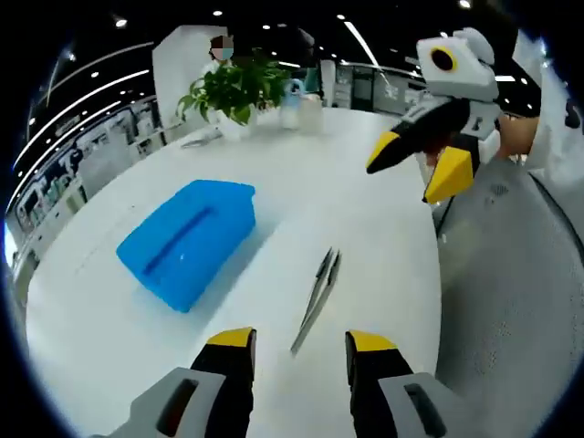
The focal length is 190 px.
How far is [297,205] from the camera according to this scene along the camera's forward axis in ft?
0.948

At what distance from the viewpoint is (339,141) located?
1.756ft

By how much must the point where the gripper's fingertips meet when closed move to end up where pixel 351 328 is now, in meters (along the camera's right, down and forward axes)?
(0.041, 0.024, 0.041)

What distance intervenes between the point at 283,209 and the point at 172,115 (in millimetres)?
3279

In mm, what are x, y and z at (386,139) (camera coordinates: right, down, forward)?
(78, -91, 151)

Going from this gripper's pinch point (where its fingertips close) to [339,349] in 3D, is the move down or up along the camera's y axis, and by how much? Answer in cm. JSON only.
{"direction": "down", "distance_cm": 3.7}

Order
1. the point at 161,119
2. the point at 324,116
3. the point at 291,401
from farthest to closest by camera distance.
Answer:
the point at 161,119 > the point at 324,116 > the point at 291,401

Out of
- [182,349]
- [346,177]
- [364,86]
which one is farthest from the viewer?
[364,86]

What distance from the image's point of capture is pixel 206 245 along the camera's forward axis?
0.172 meters

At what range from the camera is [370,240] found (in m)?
0.234

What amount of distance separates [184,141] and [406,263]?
99.1cm

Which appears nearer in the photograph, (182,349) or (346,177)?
(182,349)

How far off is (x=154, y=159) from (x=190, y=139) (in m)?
0.229

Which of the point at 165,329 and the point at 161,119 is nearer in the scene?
the point at 165,329

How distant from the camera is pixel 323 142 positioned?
0.523 meters

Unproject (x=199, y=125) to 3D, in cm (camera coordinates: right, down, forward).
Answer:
(-153.1, -165.5, 221.5)

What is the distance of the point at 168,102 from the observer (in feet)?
6.281

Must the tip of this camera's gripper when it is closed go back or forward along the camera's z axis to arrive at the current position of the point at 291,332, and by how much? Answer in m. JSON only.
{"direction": "forward", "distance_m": 0.040}

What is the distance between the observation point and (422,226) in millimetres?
251

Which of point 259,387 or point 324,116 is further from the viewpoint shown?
point 324,116

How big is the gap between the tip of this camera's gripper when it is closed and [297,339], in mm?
47

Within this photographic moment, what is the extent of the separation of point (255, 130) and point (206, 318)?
702 mm

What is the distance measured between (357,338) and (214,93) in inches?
27.16

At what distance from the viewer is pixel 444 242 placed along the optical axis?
23.1 cm

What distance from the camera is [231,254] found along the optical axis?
0.715 feet

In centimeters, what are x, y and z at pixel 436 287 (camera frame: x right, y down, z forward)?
(15.4, 5.8, 17.7)

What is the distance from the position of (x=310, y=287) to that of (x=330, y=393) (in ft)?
0.345
